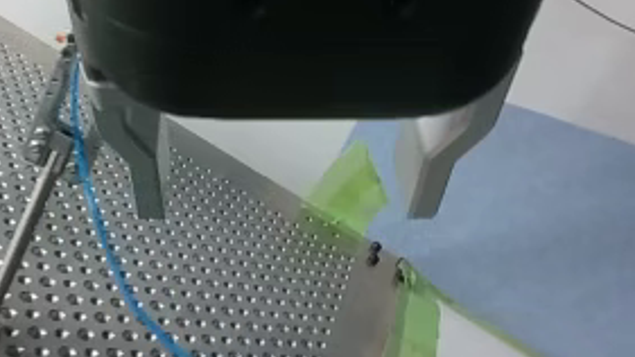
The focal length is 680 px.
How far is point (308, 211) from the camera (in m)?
0.691
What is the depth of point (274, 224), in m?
0.626
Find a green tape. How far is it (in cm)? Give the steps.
Position in the image: (349, 197)
Edges: (331, 220), (373, 166)
Size in pixels = √((373 - 331)² + (220 - 166)²) = 68 px
Real size ≈ 7.0 cm
Depth = focal length · real size / size in pixels = 680 · 7.0 / 68 = 70.0 cm
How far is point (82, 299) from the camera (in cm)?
41.5
